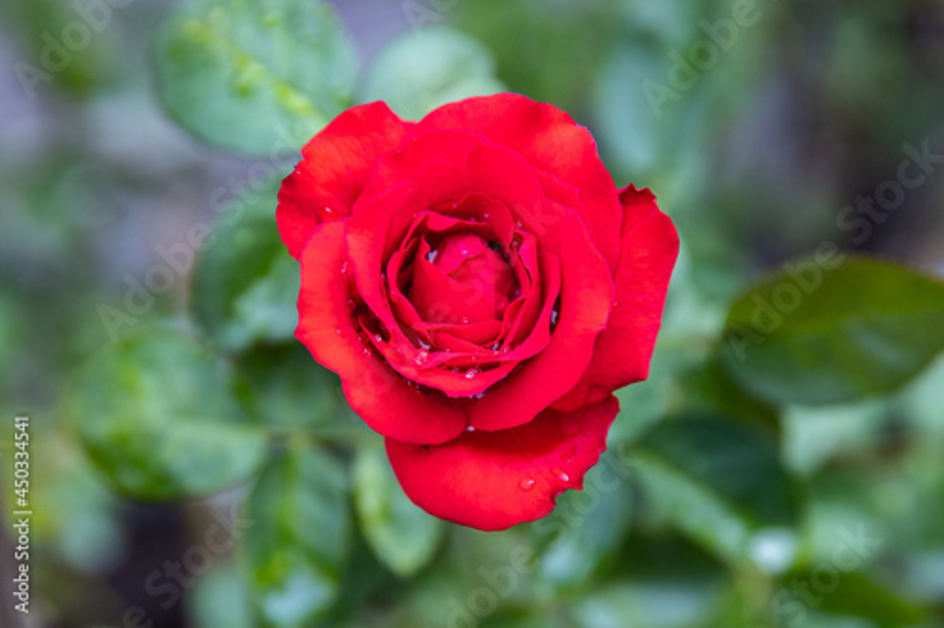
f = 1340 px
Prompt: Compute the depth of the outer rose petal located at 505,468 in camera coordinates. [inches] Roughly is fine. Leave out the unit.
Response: 9

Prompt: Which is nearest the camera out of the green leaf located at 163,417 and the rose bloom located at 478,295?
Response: rose bloom

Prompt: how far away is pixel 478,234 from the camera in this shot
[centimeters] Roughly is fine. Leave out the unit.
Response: 25

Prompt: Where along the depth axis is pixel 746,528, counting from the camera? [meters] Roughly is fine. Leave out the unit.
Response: 0.33

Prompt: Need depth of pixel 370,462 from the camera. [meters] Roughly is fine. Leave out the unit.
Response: 0.32

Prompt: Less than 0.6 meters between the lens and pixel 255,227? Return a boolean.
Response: True

